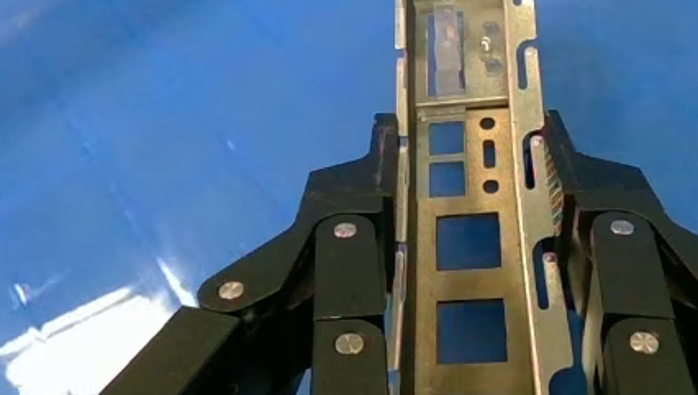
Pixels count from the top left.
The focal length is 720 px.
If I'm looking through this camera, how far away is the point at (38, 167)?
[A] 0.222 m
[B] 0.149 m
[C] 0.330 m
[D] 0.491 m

[A]

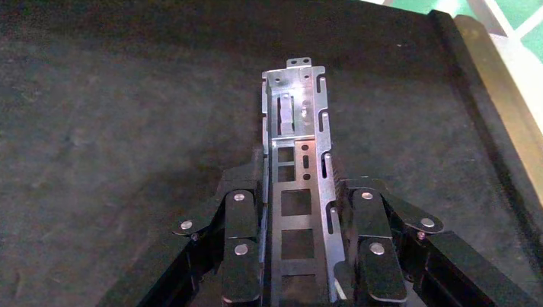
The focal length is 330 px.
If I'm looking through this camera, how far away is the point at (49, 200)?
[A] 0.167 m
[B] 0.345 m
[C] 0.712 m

[A]

